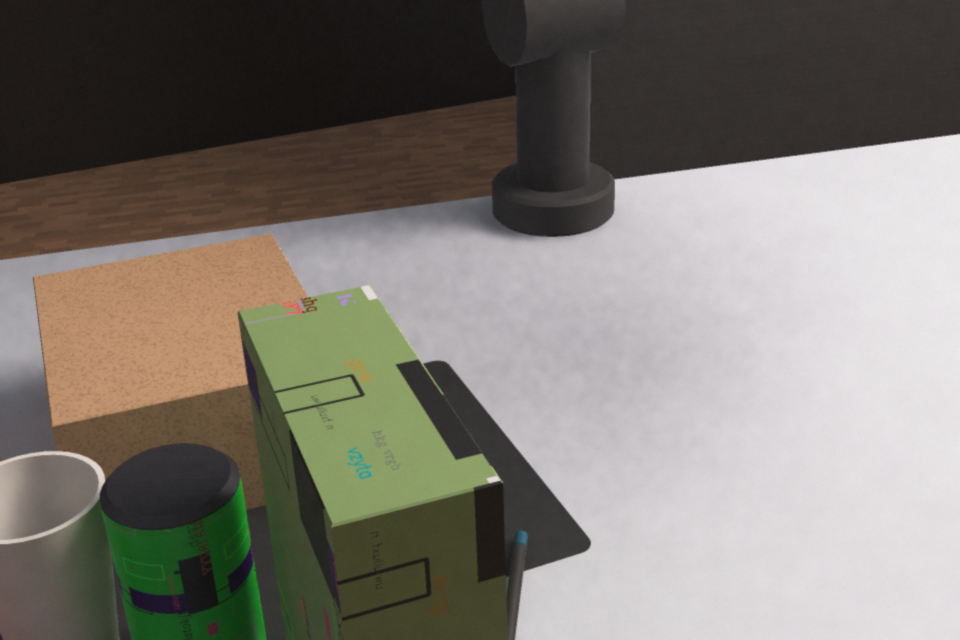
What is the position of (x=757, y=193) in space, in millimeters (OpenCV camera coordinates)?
(268, -122, 1154)

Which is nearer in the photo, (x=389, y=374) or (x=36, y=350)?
(x=389, y=374)

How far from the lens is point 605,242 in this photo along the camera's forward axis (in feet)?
3.506

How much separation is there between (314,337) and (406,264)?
544mm

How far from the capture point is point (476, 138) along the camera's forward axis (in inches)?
119.15

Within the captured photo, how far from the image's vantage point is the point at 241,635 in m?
0.594

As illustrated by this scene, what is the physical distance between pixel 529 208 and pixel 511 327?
17.0 cm

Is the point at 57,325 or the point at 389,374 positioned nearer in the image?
the point at 389,374

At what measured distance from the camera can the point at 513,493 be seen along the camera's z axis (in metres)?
0.751

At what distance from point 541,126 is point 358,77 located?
2.132 m

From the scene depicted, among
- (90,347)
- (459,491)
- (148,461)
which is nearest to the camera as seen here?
(459,491)

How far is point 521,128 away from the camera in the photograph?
1072 mm

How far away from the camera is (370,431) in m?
0.439

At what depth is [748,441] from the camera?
79.3 centimetres

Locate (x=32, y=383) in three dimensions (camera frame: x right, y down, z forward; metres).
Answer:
(-0.332, 0.047, 0.888)

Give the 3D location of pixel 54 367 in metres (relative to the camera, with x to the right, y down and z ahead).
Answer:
(-0.259, 0.029, 0.726)

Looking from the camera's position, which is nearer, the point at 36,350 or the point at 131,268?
the point at 131,268

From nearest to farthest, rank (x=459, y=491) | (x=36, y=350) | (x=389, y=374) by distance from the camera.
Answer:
(x=459, y=491) < (x=389, y=374) < (x=36, y=350)

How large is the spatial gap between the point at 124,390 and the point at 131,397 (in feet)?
0.033

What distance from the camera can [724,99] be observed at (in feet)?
6.139

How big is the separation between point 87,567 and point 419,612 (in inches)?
9.42

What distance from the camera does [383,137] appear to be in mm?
3055

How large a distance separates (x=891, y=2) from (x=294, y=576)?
164.2cm
